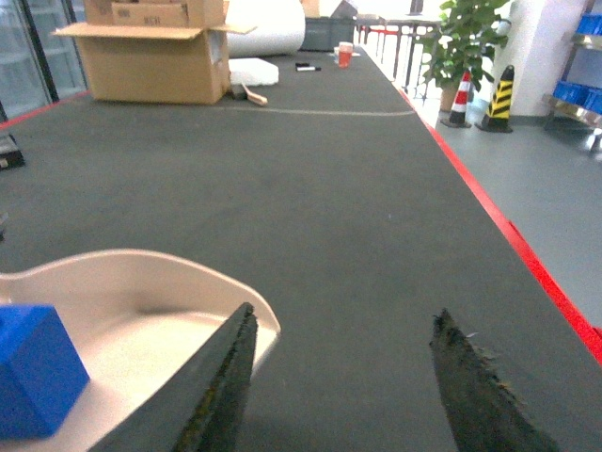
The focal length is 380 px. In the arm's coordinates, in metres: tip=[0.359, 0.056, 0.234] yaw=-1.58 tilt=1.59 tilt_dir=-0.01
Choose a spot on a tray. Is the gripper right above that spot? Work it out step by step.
Tray: at (141, 282)
Spot straight below the gripper: below the image
Error right in the image ≈ -0.140 m
Error up in the image ≈ 0.158 m
Image right, in the arm's axes = (cos(yaw), sin(yaw)) = (cos(-1.58), sin(-1.58)) = (-0.009, -1.000)
Image up, in the arm's axes = (-sin(yaw), cos(yaw)) = (1.000, -0.009)
Move = error right × image right + error up × image up = -0.140 × (-0.009, -1.000) + 0.158 × (1.000, -0.009) = (0.159, 0.139) m
Target = tip + move = (0.359, 0.056) + (0.159, 0.139) = (0.518, 0.195) m
Distance to move = √(0.159² + 0.139²) = 0.211 m
Lined up (within 0.02 m)? 0.211 ≥ 0.02, so no
